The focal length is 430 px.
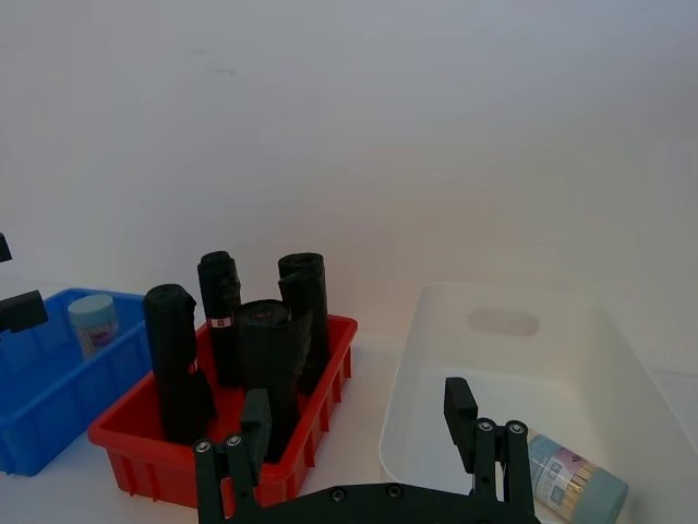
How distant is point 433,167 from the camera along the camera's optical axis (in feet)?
1.688

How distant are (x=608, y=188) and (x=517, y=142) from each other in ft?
0.361

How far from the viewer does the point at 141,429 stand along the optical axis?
39.4cm

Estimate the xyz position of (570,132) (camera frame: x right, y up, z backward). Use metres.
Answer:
(0.240, 0.140, -0.458)

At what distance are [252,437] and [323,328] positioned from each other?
310 millimetres

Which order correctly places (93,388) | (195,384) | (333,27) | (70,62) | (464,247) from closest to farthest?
(195,384) < (93,388) < (333,27) < (464,247) < (70,62)

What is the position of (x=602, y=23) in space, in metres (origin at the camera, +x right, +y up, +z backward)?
(0.249, 0.233, -0.415)

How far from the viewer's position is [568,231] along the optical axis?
497 mm

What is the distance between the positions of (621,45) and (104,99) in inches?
25.46

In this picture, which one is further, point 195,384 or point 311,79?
point 311,79

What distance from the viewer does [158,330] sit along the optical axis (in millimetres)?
362

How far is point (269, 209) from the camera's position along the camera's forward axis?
0.602 metres

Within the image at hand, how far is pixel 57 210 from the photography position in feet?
2.348

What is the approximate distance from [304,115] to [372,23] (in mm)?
131

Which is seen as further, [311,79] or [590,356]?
[311,79]

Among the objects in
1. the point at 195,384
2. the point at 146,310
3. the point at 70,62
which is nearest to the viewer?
the point at 146,310

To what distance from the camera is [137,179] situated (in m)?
0.646

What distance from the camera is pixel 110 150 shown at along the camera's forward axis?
25.14 inches

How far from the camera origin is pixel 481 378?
0.509m

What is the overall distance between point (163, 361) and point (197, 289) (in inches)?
13.25

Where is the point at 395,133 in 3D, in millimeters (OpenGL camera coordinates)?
(57, 154, -513)

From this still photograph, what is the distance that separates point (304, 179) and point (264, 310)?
0.882 ft

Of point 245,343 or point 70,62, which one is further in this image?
point 70,62
